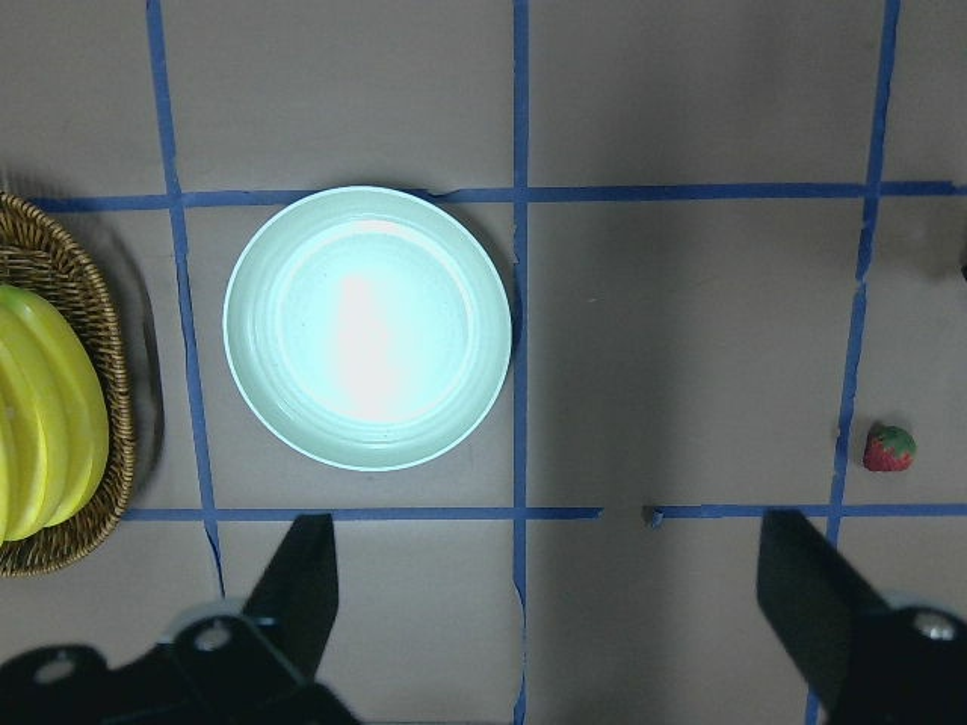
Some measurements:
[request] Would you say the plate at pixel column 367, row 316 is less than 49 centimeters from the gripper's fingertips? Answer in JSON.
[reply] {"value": true}
